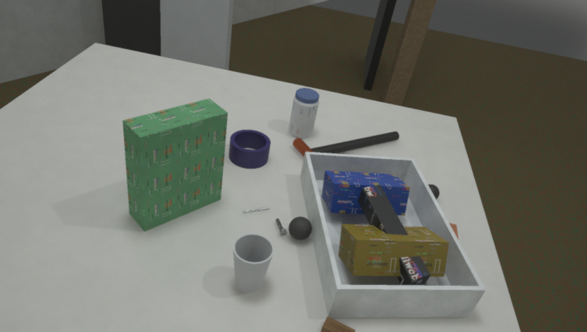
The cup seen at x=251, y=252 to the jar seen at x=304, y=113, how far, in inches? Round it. The vector from the cup seen at x=251, y=252 to the jar seen at x=304, y=113 has a length of 19 inches.
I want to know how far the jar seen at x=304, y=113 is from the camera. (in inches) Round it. The jar seen at x=304, y=113 is at a depth of 46 inches.
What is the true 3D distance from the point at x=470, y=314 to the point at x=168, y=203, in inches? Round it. The estimated distance from the point at x=168, y=203 to the point at x=470, y=314 is 23 inches.
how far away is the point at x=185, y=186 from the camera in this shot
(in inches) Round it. Measured from the camera, the point at x=185, y=186 is 34 inches away.
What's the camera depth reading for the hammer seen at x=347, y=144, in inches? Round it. Measured from the camera, the hammer seen at x=347, y=144 is 47 inches away.
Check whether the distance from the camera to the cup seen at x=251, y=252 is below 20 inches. nope
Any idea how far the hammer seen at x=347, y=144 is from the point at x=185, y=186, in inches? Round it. The hammer seen at x=347, y=144 and the point at x=185, y=186 sit about 19 inches from each other.
